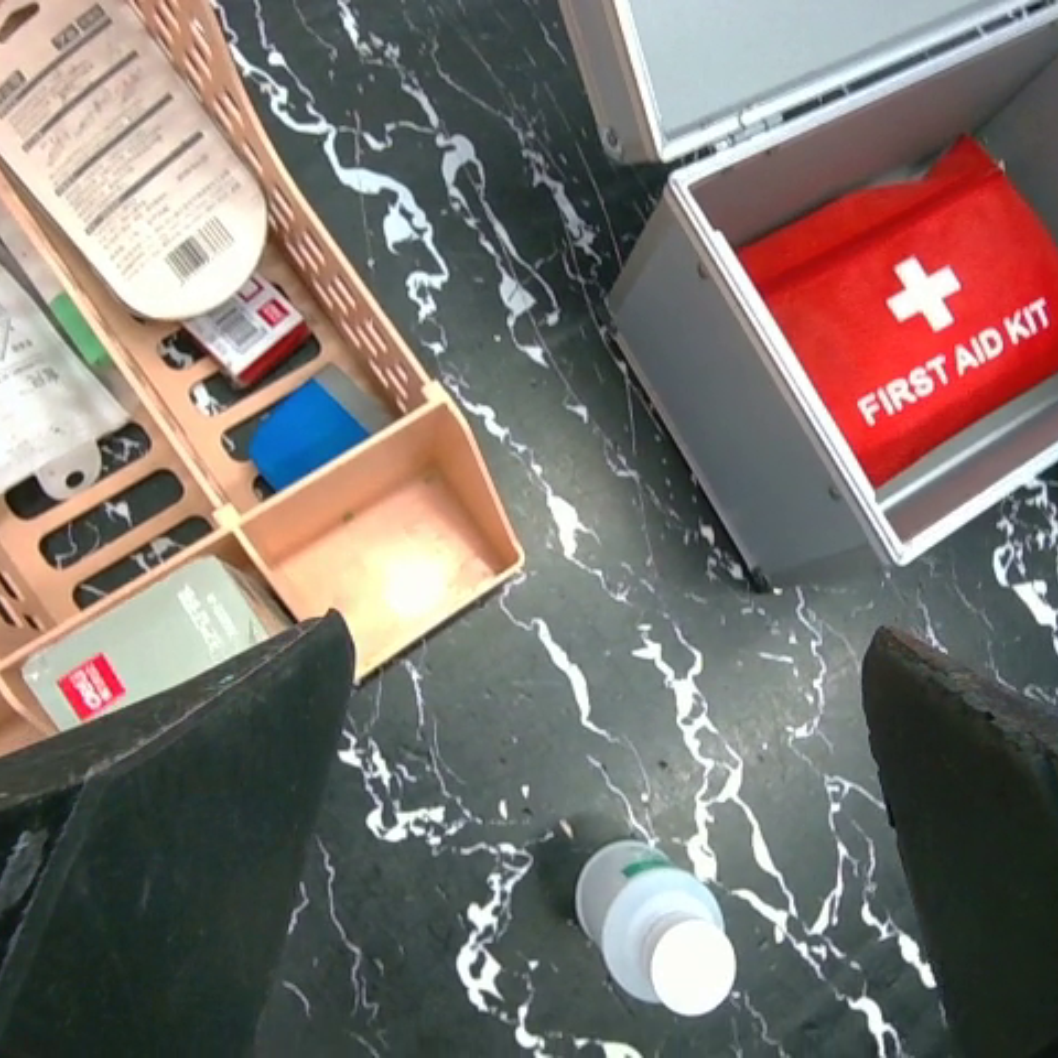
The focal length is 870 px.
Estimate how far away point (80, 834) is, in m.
0.076
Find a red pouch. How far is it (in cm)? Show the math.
Pixel: (924, 298)
Opposite edges: (859, 192), (993, 410)
Size in pixels = sqrt((993 - 859)**2 + (410 - 192)**2) = 256 px
Actual size ~ 12.6 cm
Depth = focal length * actual size / size in pixels = 870 * 12.6 / 256 = 42.8 cm
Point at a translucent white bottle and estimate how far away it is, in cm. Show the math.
Pixel: (655, 924)
Opposite edges: (605, 960), (712, 895)
Size in pixels = sqrt((712 - 605)**2 + (960 - 895)**2) = 125 px
Actual size ~ 4.4 cm
Depth = focal length * actual size / size in pixels = 870 * 4.4 / 125 = 30.6 cm
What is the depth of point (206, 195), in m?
0.334
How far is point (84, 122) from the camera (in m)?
0.343
